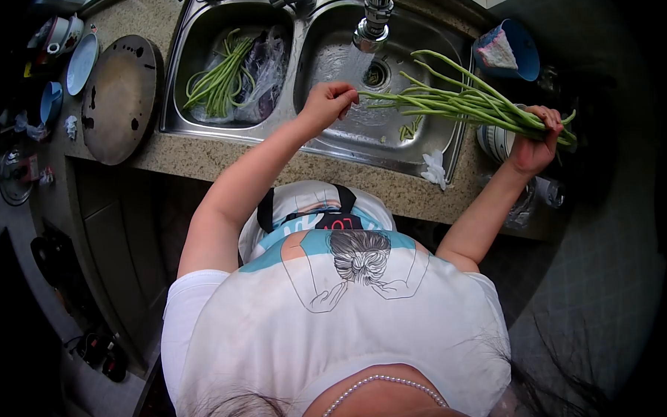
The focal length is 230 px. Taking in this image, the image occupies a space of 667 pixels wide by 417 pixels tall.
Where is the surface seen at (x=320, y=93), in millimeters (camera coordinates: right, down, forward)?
(-19, -183, 333)

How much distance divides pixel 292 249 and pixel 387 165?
0.40 meters

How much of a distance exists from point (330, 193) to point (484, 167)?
450 mm

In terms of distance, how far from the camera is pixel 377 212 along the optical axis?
42.1 centimetres

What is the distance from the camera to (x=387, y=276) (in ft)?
0.70

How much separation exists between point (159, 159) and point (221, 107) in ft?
0.70

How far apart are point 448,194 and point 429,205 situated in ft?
0.21

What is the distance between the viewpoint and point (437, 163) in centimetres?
53.4

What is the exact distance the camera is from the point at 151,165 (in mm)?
455

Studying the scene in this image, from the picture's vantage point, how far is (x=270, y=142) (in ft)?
1.01

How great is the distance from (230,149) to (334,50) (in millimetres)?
430

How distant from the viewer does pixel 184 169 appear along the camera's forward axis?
0.47 meters

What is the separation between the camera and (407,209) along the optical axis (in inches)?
21.86

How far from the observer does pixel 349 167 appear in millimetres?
504

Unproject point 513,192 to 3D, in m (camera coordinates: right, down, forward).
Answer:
(0.273, -0.021, 0.268)

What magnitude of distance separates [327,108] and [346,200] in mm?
156

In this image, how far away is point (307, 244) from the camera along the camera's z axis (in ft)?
0.71

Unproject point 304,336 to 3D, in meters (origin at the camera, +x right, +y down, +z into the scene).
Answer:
(-0.022, 0.099, 0.157)
